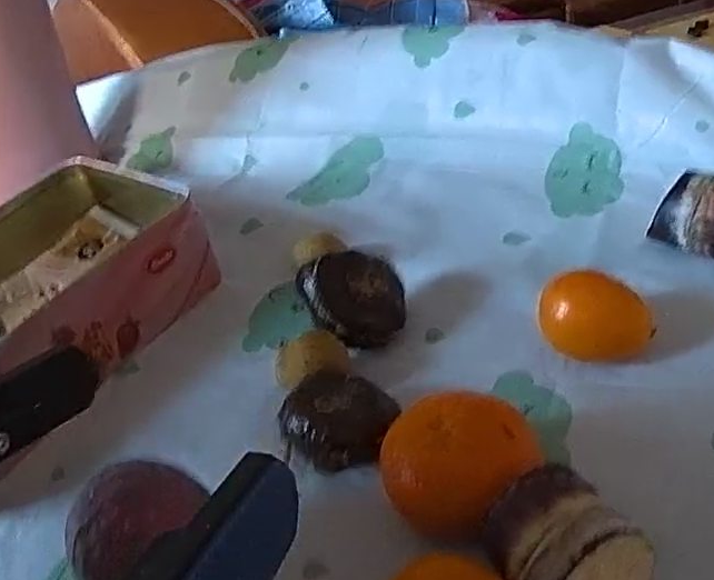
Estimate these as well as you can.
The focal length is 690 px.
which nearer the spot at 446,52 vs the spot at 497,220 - the spot at 497,220
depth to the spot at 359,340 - 26.7 centimetres
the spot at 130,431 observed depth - 26.8 centimetres
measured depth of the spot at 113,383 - 29.8 centimetres
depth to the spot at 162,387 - 28.8 centimetres
